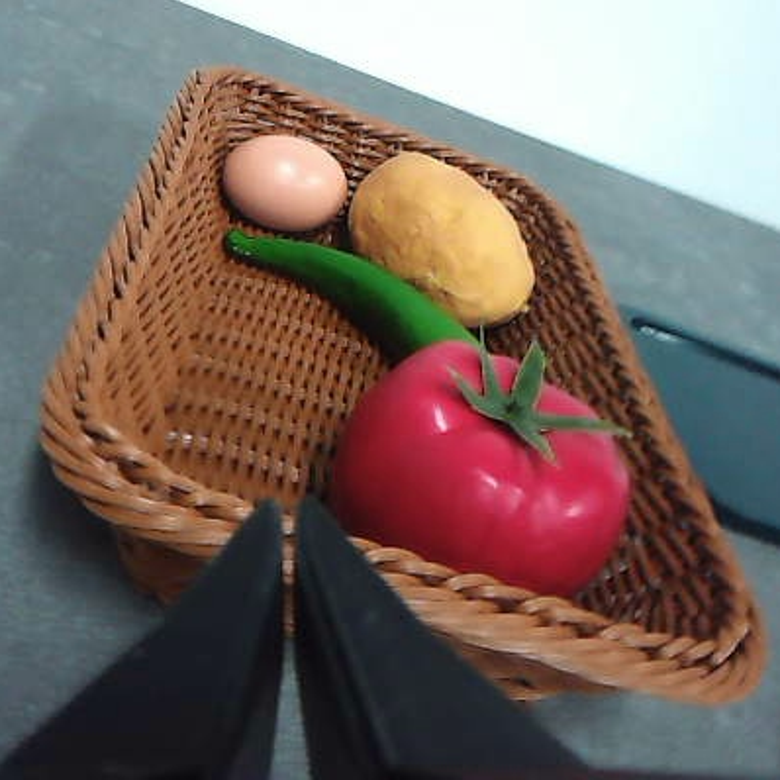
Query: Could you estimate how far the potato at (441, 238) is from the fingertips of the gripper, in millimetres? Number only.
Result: 263
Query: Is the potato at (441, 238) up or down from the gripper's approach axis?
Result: down
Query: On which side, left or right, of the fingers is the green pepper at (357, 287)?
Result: right
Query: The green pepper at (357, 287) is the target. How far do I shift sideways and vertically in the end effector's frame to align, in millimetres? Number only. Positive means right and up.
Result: [27, -48]
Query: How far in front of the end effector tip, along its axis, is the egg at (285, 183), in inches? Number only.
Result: 11.2
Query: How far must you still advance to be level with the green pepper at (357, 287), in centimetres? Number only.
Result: 24.0
